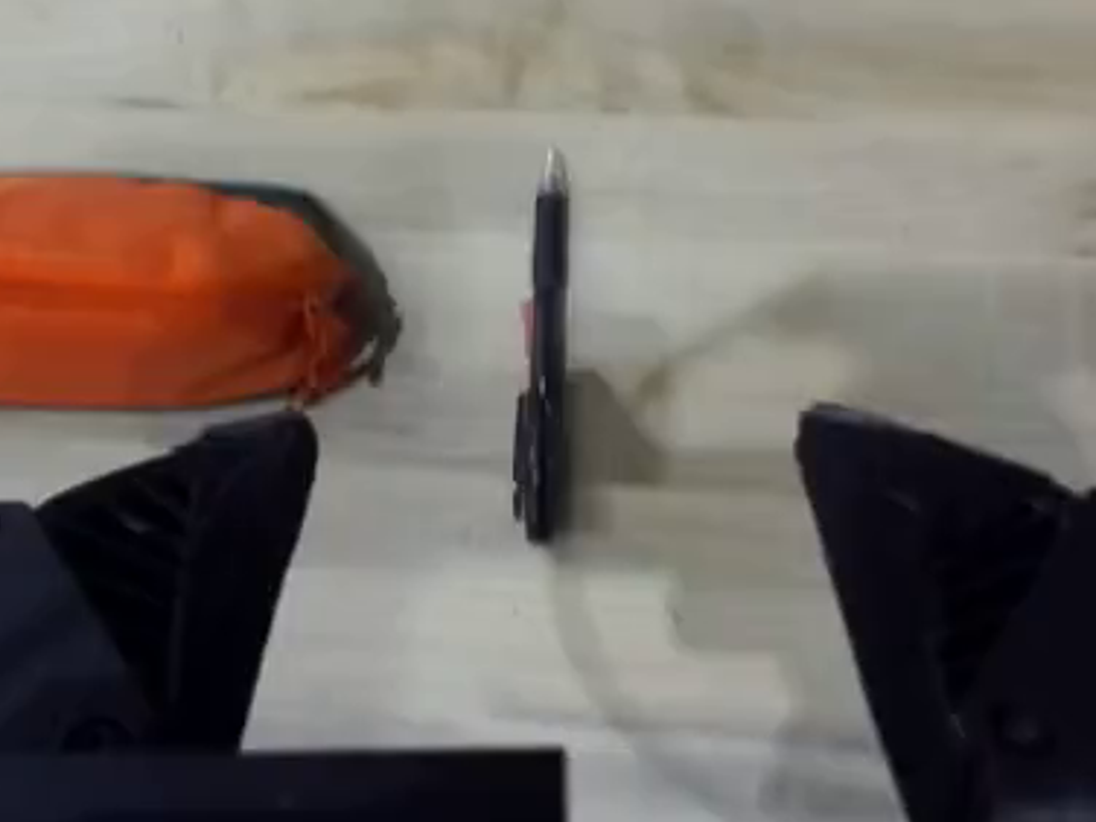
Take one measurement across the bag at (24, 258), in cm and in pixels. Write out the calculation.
Physical span ≈ 8.3 cm
Edges: (24, 173), (24, 406)
Span in the image = 406 - 173 = 233 px
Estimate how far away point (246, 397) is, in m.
0.399
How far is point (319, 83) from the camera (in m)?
0.414
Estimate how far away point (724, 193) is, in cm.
39.1
